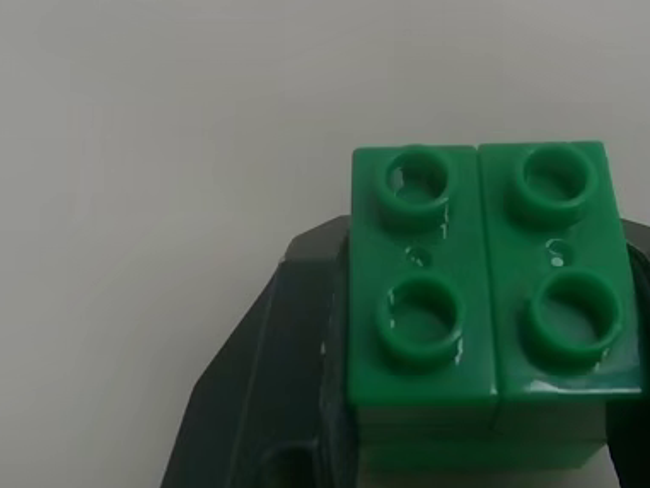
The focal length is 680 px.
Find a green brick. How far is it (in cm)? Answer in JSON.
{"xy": [422, 364], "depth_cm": 6.7}
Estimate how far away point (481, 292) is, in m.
0.072
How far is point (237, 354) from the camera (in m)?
0.064
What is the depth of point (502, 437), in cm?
7.7
